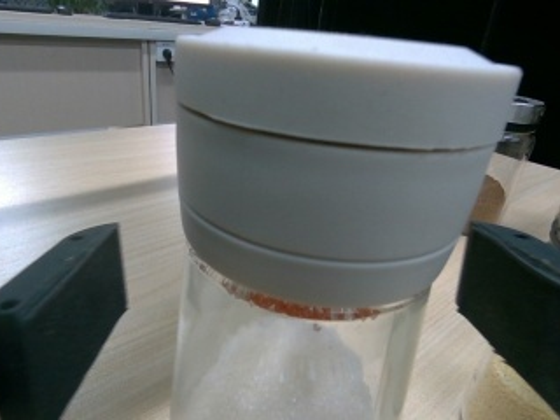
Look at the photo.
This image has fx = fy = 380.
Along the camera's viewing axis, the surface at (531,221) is 36.3cm out.
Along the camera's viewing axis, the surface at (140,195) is 32.0cm out.
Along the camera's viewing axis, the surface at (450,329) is 21.2cm out.
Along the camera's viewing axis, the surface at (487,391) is 14.2cm out.
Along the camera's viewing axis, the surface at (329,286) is 6.5cm out.
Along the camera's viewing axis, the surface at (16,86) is 132.5cm out.
